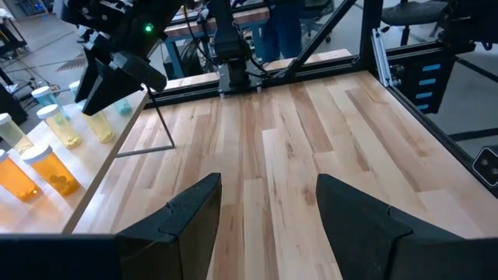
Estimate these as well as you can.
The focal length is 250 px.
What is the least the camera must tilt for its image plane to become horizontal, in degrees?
Around 53°
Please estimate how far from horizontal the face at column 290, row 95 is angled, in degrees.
Around 0°
